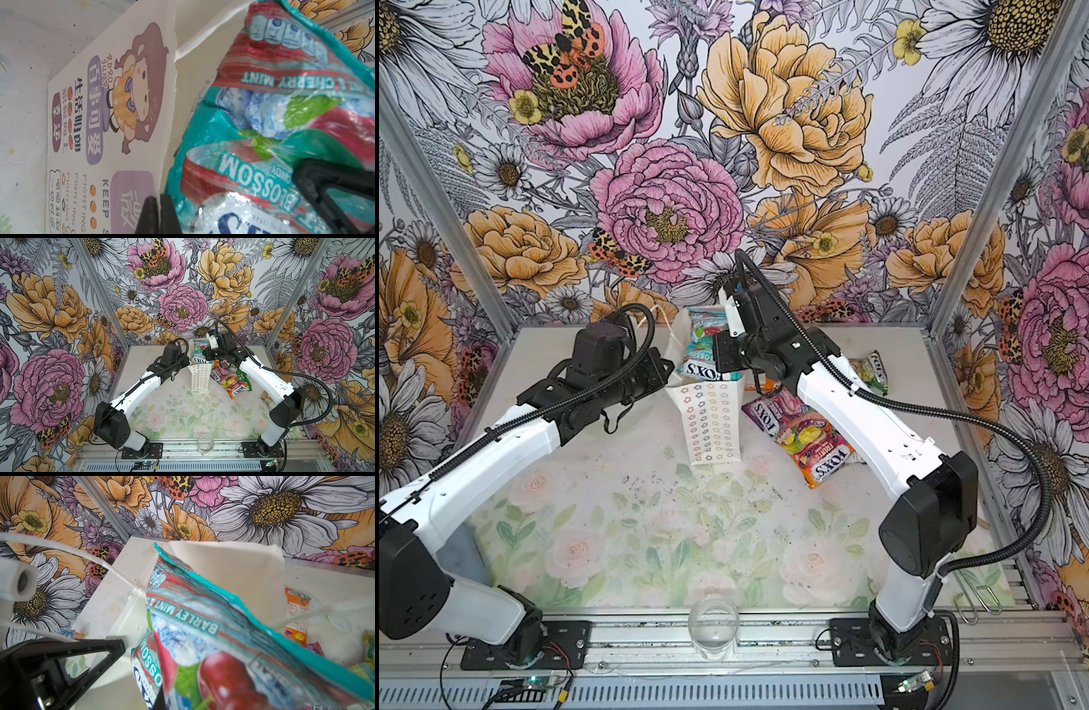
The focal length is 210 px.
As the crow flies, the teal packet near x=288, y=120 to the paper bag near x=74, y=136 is 17.3 centimetres.
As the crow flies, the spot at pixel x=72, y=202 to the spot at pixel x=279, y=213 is 16.7 centimetres.
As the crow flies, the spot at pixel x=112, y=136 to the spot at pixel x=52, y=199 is 16.6 centimetres.
